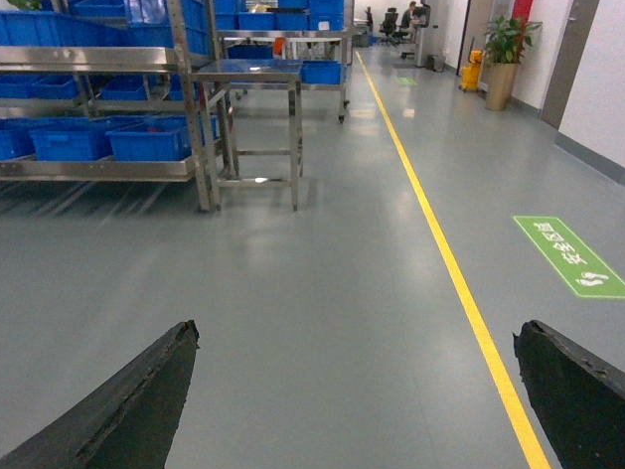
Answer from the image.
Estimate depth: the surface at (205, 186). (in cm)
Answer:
Looks like 230.1 centimetres.
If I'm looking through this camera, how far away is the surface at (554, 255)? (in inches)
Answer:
I'd say 77.8 inches.
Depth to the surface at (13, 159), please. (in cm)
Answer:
Looks like 214.4 centimetres.
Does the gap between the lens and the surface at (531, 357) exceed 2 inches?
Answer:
Yes
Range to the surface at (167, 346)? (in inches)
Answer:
Somewhere near 3.3 inches.
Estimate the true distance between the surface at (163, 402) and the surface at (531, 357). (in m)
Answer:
I get 0.084 metres.
